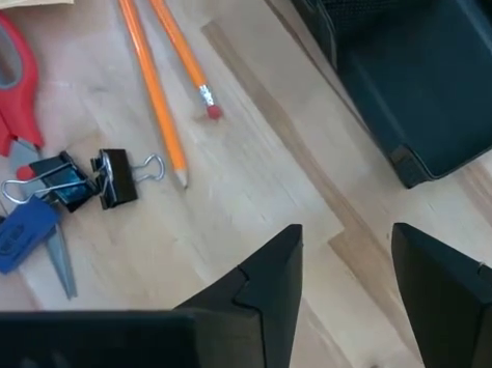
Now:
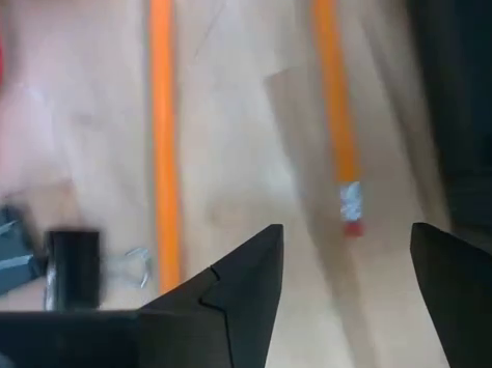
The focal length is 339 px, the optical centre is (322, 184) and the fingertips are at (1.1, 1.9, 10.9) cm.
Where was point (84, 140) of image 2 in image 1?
[101, 101]
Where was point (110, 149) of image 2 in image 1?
[119, 100]
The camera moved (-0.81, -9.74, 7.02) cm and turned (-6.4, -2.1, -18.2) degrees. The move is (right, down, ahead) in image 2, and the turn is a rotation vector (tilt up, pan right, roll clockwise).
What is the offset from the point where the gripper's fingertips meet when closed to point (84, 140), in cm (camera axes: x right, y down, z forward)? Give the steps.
In image 1: (101, 101)
Lens distortion: small
With the camera's turn undone = (101, 101) rotated by (6.4, 2.1, 18.2) degrees = (152, -3)
Shift in y = -3 - 140 = -143 px
Pixels from centre = -3 - 184 = -187 px
Depth = (focal length * move down - pixels from centre * move ahead) / shift = (339 * (-9.74) - (-187) * 7.02) / (-143) = (-3301.86 - (-1312.74)) / (-143) = -1989.12 / (-143) = 13.9 cm
Right of the camera = (x - centre x) * depth / focal length = (84 - 322) * 13.9 / 339 = -9.8 cm
Down from the camera = (y - centre y) * depth / focal length = (140 - 184) * 13.9 / 339 = -1.8 cm
Offset = (right, down, depth) - fingertips = (-9.8, -1.8, 13.9) - (1.1, 1.9, 10.9) = (-10.9, -3.7, 3.0) cm
Is that point where the fingertips would close? no
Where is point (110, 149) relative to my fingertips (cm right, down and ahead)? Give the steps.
In image 1: (119, 100)
Lens distortion: small
With the camera's turn undone = (119, 100) rotated by (6.4, 2.1, 18.2) degrees = (170, 1)
Shift in y = 1 - 149 = -148 px
Pixels from centre = 1 - 184 = -183 px
Depth = (focal length * move down - pixels from centre * move ahead) / shift = (339 * (-9.74) - (-183) * 7.02) / (-148) = (-3301.86 - (-1284.66)) / (-148) = -2017.2 / (-148) = 13.6 cm
Right of the camera = (x - centre x) * depth / focal length = (110 - 322) * 13.6 / 339 = -8.5 cm
Down from the camera = (y - centre y) * depth / focal length = (149 - 184) * 13.6 / 339 = -1.4 cm
Offset = (right, down, depth) - fingertips = (-8.5, -1.4, 13.6) - (1.1, 1.9, 10.9) = (-9.6, -3.3, 2.7) cm
Is that point where the fingertips would close? no
